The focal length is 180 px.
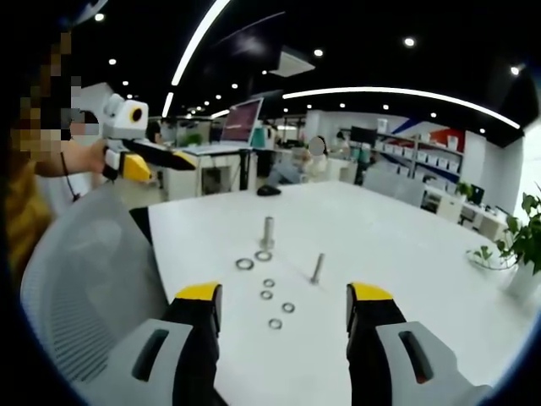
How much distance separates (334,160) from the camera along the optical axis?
3.561 m

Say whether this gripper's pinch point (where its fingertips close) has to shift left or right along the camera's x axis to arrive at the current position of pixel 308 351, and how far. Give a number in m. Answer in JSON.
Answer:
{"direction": "right", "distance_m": 0.034}

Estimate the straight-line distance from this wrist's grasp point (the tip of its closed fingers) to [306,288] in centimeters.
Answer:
16.6

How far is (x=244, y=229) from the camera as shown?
44.0cm

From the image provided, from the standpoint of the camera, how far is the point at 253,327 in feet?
0.623

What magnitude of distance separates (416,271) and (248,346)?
38.8 cm

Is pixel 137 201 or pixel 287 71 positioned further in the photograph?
pixel 287 71

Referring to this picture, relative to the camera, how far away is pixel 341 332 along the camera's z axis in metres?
0.185

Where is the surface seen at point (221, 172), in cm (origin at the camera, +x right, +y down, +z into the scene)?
(-79.3, -48.7, 242.4)

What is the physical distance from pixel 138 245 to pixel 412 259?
2.095ft

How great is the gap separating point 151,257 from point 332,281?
1.184 feet

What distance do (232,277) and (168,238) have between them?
19.5cm

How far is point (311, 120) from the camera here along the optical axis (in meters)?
5.136

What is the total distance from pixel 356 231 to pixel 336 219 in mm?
91

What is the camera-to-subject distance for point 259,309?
0.220 metres

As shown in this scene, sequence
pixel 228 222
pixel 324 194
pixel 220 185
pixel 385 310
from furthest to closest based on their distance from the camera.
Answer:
1. pixel 220 185
2. pixel 324 194
3. pixel 228 222
4. pixel 385 310

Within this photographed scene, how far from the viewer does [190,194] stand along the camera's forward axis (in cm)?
218.5

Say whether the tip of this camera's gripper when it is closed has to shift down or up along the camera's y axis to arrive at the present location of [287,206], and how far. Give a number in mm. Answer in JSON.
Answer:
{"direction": "up", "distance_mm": 61}

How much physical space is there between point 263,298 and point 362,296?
0.172 metres

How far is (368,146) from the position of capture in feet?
12.305

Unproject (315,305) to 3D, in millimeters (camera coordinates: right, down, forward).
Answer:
(58, 148, 234)

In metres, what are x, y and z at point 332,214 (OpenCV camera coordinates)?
(0.194, 0.028, 0.606)

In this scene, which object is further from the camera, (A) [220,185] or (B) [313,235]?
(A) [220,185]

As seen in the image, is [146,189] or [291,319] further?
[146,189]

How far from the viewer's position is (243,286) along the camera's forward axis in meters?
0.261

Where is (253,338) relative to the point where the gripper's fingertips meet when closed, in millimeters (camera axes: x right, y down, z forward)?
(-33, 99, 48)

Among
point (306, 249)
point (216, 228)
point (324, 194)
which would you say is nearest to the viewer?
point (306, 249)
